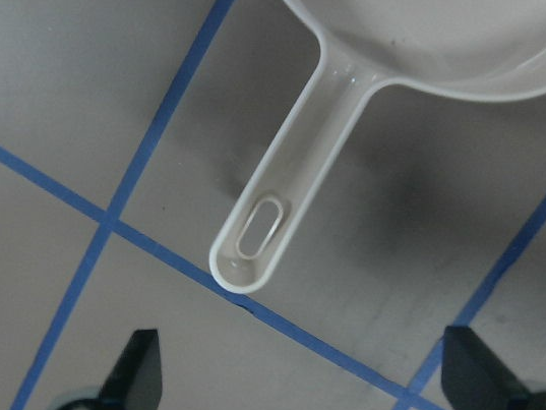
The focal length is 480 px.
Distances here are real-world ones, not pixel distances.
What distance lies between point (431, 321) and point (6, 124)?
0.32 m

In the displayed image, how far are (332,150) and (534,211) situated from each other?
5.95 inches

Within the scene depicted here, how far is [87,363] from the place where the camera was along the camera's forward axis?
13.68 inches

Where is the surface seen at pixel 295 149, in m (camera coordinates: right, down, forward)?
(0.012, -0.030, 0.254)

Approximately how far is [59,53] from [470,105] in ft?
0.87

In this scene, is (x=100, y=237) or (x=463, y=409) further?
(x=100, y=237)

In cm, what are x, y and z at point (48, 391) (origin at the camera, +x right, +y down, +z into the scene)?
(-17.1, 14.1, 35.4)

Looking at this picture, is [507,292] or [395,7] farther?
[507,292]

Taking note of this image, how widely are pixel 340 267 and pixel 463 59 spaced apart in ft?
0.49

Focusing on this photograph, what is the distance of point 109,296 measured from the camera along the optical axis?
337 millimetres

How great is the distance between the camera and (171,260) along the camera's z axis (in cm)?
32.8

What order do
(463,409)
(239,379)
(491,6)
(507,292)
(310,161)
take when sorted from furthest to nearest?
(239,379) > (507,292) > (491,6) > (310,161) > (463,409)

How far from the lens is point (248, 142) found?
0.31 m

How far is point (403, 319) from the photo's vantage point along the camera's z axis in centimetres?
32.4

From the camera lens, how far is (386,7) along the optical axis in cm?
28.9

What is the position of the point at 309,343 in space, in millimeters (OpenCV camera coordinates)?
(26, 97, 332)

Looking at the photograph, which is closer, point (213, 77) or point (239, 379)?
point (213, 77)

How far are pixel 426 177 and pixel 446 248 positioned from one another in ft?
0.16

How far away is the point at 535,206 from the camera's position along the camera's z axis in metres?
0.30

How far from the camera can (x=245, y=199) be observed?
0.24 m

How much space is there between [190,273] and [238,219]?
0.10m

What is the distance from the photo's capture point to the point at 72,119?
1.043ft

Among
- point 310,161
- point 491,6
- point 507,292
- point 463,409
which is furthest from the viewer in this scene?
point 507,292
